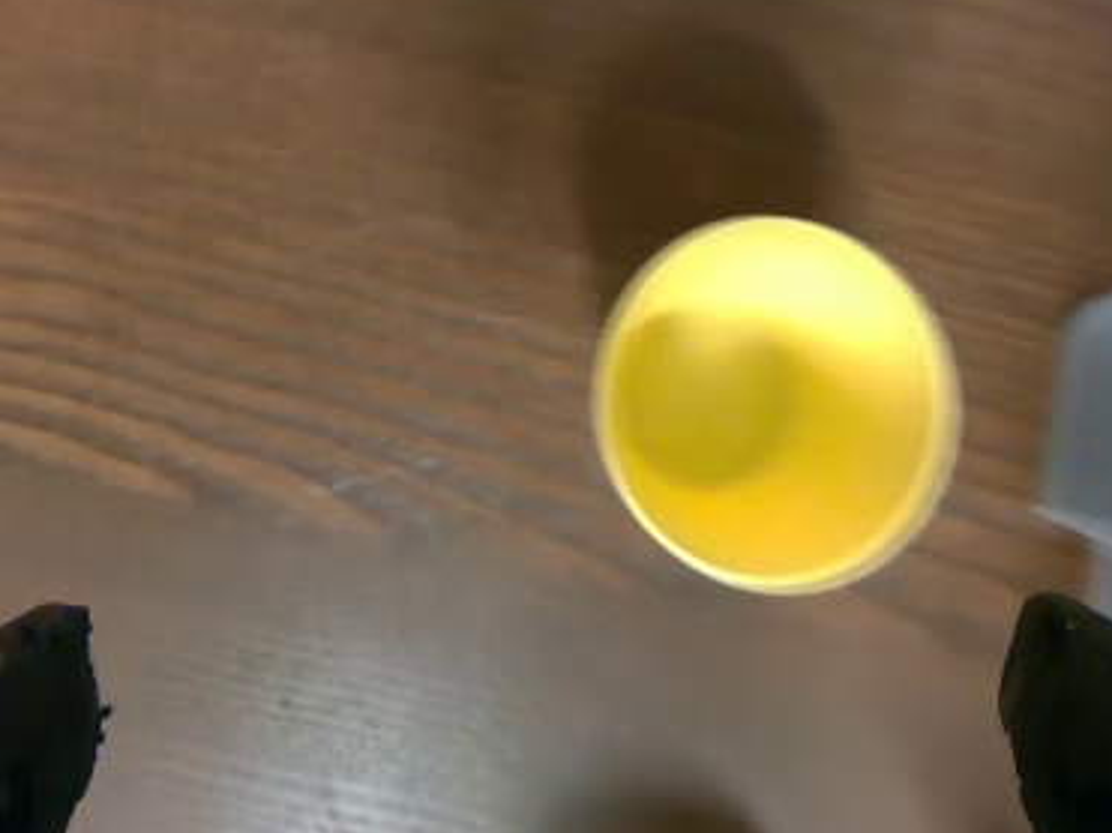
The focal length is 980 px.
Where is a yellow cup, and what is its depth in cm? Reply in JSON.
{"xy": [774, 379], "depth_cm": 28.6}
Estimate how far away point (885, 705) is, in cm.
28.1
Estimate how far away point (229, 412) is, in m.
0.289
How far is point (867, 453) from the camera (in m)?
0.237
